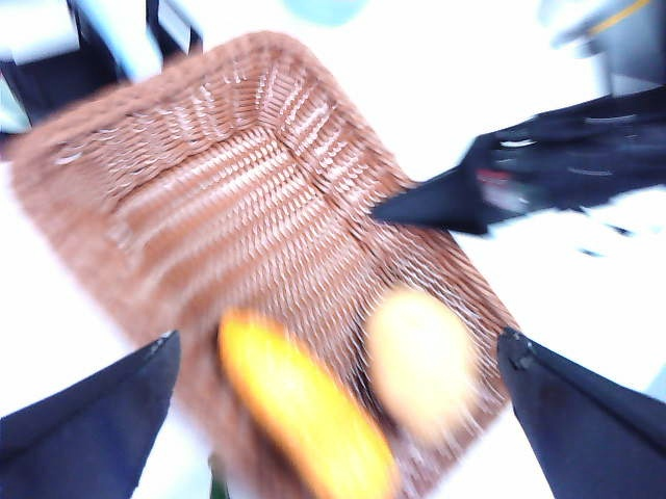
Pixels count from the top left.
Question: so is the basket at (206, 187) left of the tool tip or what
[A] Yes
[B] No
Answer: [A]

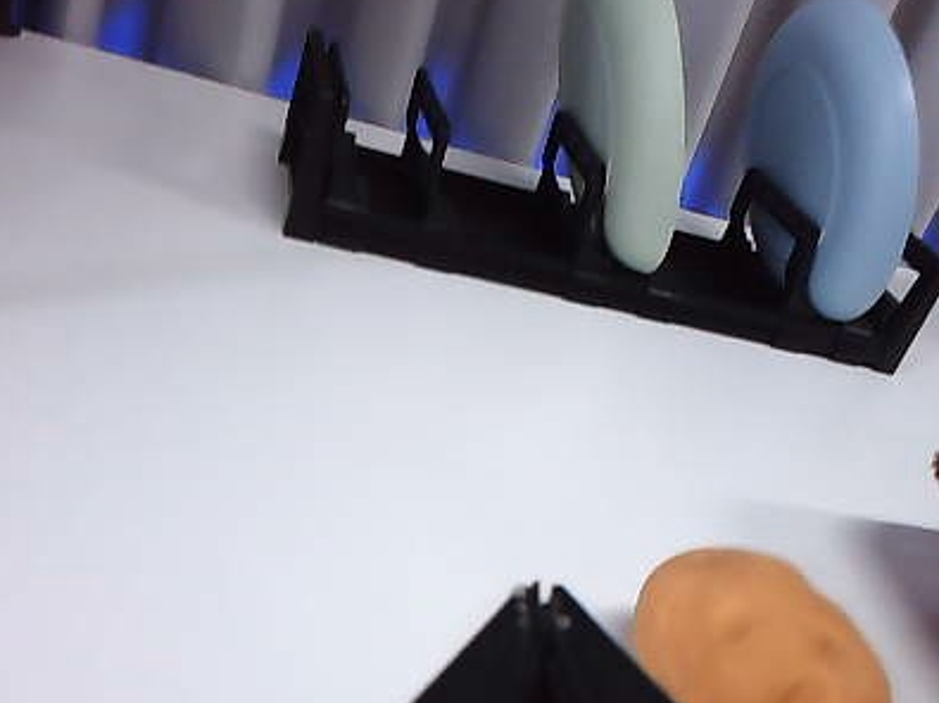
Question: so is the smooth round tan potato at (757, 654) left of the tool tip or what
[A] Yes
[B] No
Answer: [B]

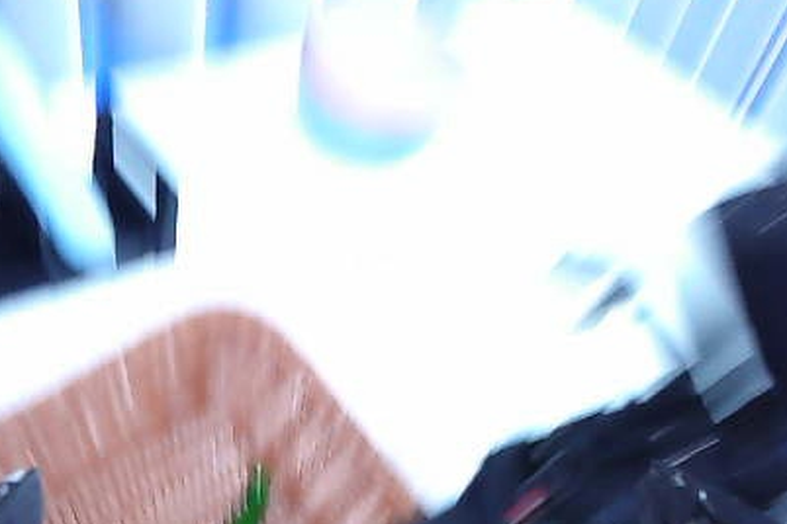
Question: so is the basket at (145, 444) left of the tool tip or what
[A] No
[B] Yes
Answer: [B]

